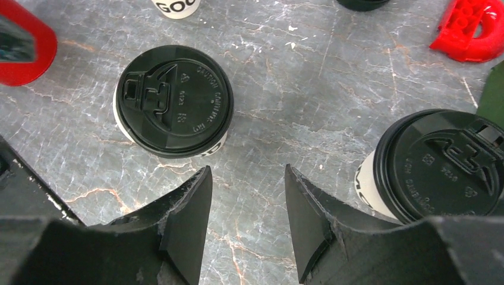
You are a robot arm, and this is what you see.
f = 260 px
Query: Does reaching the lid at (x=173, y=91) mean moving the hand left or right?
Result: left
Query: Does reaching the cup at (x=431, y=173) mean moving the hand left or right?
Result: right
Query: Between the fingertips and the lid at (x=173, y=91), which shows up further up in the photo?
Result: the lid at (x=173, y=91)
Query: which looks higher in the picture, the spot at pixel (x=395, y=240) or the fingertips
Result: the fingertips
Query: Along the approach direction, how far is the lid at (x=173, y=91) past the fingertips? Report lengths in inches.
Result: 2.8 inches
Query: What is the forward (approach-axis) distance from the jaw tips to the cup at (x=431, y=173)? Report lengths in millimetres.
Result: 7 millimetres
